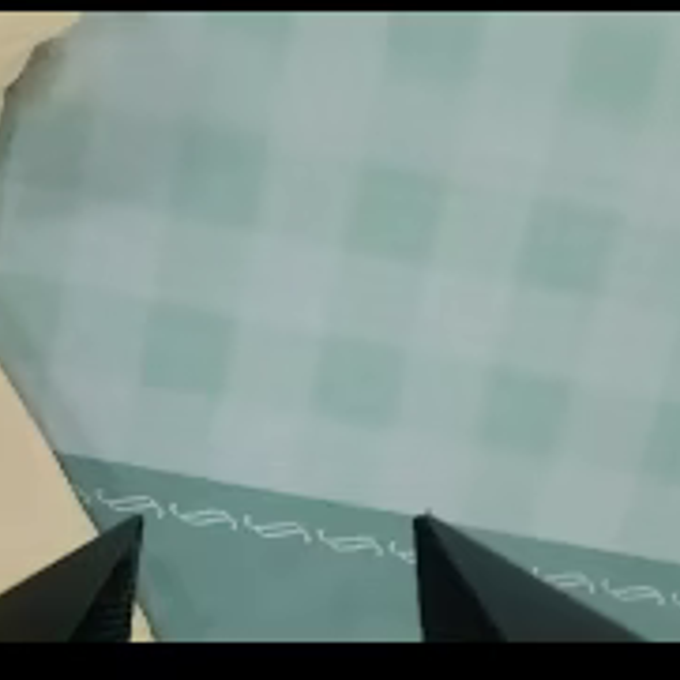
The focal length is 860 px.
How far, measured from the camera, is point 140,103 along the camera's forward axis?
36.7 centimetres

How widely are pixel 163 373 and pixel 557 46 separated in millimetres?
223

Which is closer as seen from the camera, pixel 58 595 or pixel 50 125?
pixel 58 595

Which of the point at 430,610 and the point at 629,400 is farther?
the point at 629,400

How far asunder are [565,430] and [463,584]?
0.263m

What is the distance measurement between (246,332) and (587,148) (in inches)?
6.72

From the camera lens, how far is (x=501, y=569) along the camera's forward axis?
0.164 m

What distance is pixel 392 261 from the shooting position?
390mm

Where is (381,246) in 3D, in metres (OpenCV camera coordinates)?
(0.018, -0.042, 0.388)

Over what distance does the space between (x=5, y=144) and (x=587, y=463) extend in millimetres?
301

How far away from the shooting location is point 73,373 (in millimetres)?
383

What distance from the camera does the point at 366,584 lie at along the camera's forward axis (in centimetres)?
41.5

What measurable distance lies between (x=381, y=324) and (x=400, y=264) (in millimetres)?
28

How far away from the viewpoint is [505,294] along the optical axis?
1.306ft

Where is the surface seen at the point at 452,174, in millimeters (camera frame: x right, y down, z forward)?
(49, -73, 387)

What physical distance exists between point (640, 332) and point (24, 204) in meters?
0.282

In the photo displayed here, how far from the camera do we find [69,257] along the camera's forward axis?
14.72 inches

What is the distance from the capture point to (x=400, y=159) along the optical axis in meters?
0.383

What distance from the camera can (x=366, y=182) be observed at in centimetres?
38.3

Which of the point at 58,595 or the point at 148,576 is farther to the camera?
the point at 148,576

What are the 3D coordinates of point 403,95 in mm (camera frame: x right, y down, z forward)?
(27, -105, 380)
